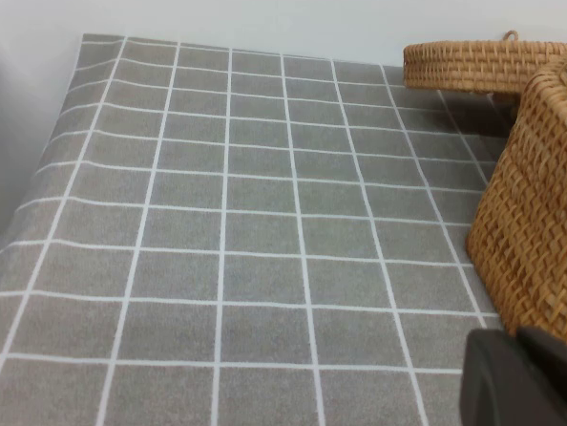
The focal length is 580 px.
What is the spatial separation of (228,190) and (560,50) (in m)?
0.291

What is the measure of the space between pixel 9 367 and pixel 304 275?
18.7 cm

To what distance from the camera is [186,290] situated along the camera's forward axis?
368mm

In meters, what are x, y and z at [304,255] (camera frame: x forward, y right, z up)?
(0.412, 0.015, -0.030)

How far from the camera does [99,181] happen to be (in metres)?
0.439

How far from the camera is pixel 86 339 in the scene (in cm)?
32.7

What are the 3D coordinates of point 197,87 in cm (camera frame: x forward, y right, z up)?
(58.4, -8.6, 12.5)

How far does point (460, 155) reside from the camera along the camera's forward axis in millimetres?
568

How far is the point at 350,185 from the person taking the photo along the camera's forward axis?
492mm

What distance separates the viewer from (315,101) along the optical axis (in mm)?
604

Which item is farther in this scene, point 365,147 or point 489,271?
point 365,147

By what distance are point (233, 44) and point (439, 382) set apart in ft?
1.522

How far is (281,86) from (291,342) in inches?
13.55

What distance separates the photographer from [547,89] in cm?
37.3

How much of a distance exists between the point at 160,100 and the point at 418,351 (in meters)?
0.336

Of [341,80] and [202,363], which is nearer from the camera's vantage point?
[202,363]

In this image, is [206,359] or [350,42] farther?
[350,42]

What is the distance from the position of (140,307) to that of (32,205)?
128 millimetres

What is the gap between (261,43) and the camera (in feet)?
2.204

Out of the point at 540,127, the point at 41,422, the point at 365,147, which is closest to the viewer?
the point at 41,422

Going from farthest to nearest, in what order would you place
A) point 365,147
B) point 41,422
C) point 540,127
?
point 365,147, point 540,127, point 41,422

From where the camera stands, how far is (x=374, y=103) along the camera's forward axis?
62.4cm

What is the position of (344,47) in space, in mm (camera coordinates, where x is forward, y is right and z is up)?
(683, 71, 193)
